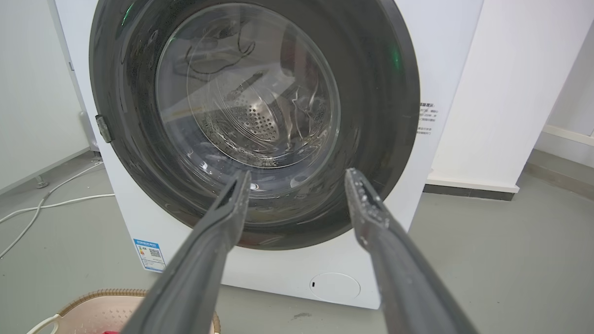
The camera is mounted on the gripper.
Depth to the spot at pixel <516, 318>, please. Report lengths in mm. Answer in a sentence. The depth of the spot at pixel <516, 318> is 588 millimeters.
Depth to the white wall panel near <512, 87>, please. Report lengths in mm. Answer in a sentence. The depth of the white wall panel near <512, 87> is 814 millimeters.
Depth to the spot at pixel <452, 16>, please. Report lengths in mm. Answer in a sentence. The depth of the spot at pixel <452, 16> is 291 millimeters.
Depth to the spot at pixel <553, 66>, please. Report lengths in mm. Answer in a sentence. The depth of the spot at pixel <553, 66> is 764 millimeters.
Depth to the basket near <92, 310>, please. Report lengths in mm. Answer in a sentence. The depth of the basket near <92, 310> is 446 millimeters.
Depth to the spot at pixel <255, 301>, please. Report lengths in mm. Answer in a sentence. The depth of the spot at pixel <255, 301> is 611 millimeters.
